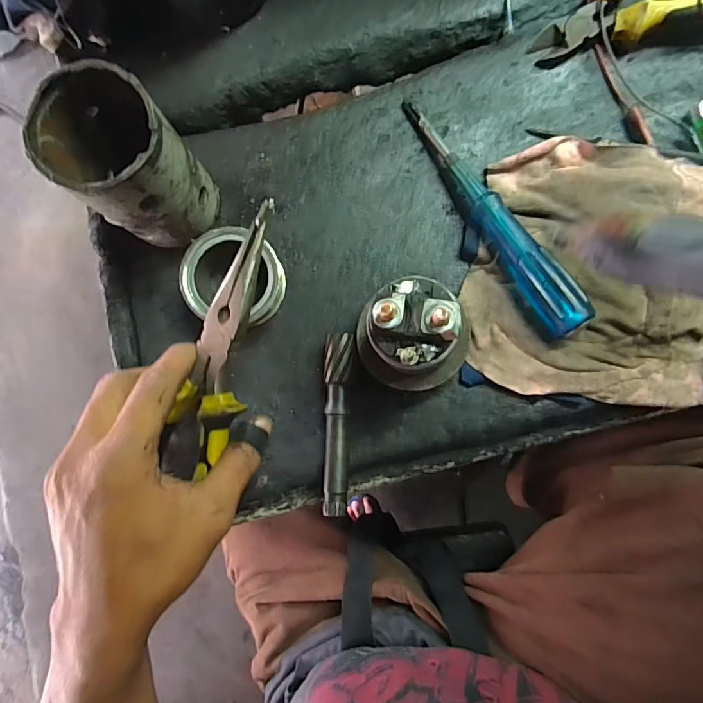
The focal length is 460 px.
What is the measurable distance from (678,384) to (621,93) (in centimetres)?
19.9

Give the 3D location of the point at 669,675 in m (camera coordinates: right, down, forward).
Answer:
(0.216, 0.220, 0.314)

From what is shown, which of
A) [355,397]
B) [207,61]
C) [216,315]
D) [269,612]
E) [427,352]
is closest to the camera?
[427,352]

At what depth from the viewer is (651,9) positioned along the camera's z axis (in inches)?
11.41

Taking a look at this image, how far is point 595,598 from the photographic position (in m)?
0.340

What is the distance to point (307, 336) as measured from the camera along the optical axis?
0.333m

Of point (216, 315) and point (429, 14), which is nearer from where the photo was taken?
point (216, 315)

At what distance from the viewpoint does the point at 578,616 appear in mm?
354

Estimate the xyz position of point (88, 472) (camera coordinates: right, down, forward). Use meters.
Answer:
(-0.126, 0.058, 0.224)

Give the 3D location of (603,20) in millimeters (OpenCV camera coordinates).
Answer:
(167, -219, 300)

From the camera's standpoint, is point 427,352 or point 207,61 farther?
point 207,61

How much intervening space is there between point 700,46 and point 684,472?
285 millimetres

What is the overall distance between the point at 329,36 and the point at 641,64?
21.8cm

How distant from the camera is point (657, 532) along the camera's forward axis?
306 mm

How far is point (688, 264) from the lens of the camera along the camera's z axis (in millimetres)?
144

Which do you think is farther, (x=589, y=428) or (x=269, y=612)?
(x=269, y=612)

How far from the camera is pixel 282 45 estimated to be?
33.8 centimetres

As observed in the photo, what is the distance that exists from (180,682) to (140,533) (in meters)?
1.212

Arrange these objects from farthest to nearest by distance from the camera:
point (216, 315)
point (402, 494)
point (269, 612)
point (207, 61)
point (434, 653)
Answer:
point (402, 494) > point (269, 612) > point (434, 653) > point (207, 61) > point (216, 315)

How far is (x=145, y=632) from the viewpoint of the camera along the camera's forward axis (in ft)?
0.805

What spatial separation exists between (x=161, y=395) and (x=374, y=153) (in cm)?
22.1

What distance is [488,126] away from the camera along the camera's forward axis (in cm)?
32.4

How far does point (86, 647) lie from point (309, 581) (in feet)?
1.081
